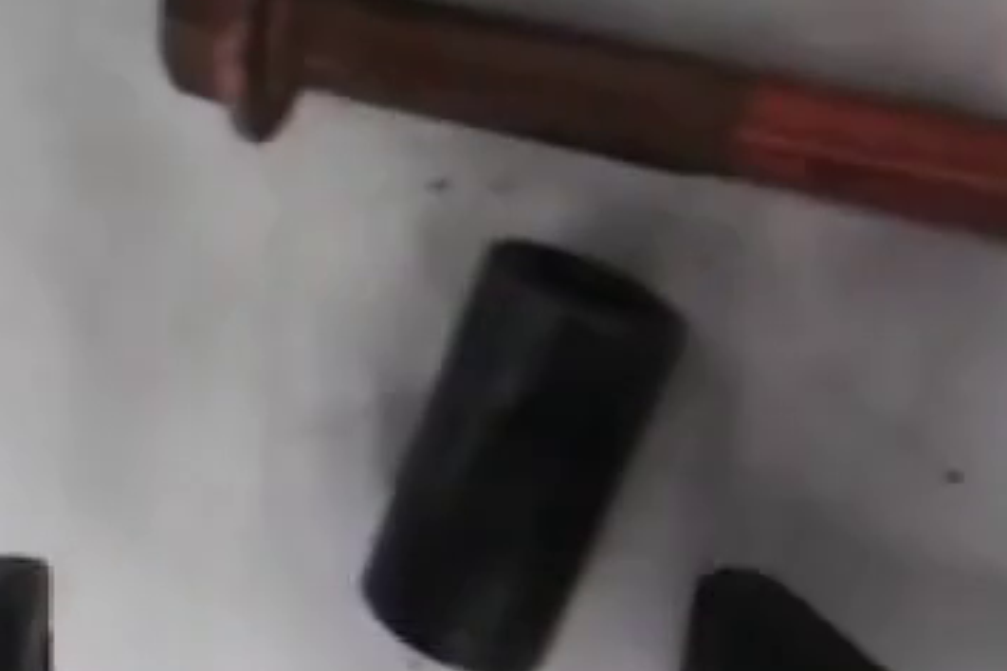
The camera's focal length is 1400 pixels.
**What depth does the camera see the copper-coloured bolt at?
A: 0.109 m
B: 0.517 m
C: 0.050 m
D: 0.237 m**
A: 0.109 m

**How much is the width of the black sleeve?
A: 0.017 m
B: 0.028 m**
A: 0.017 m

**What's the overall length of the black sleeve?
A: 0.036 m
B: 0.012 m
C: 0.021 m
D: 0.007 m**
A: 0.036 m

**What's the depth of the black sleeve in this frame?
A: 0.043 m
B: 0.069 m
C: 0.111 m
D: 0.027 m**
C: 0.111 m

